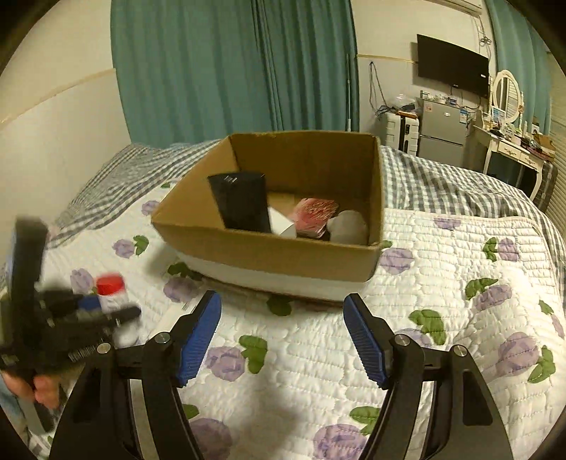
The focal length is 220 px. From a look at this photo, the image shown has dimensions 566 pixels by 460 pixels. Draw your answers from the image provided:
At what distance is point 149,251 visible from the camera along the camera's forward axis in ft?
0.960

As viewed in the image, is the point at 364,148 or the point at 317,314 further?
the point at 364,148

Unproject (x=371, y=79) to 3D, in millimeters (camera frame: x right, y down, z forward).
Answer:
(799, -1415, 1461)

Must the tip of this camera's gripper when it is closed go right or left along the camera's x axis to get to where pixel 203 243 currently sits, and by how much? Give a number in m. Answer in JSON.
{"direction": "left", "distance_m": 0.072}

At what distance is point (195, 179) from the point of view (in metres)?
0.252

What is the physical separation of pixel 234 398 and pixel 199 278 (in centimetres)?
15.9

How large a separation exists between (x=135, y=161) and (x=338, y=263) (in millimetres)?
836

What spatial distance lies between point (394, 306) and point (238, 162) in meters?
0.299

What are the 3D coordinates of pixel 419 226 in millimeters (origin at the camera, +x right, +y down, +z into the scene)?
(193, -16, 265)

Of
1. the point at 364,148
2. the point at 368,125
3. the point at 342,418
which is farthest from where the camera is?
the point at 368,125

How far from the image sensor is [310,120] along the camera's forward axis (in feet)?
6.506

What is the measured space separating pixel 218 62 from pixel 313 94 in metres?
1.008

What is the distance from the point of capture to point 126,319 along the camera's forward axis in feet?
0.532

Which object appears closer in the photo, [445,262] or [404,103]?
[445,262]

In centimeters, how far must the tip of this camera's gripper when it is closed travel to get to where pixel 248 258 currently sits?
6.1

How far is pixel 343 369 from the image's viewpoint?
0.162m

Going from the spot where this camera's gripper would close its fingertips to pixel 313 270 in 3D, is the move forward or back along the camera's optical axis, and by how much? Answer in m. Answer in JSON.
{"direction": "forward", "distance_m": 0.037}

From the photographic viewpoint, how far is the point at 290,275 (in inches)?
7.15

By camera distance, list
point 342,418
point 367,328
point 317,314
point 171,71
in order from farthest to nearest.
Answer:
point 171,71 > point 317,314 > point 342,418 > point 367,328

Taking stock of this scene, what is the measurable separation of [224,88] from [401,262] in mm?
1705

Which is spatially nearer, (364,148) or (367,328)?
(367,328)

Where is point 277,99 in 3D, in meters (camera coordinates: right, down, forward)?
(-0.049, -1.424, 1.929)

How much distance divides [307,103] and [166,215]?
215.4 centimetres

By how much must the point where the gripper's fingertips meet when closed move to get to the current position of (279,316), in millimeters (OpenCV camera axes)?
(-4, 47, 91)

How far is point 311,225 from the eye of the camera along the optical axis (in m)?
0.266

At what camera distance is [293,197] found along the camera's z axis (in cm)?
33.8

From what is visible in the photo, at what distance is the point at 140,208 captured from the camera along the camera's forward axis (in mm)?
357
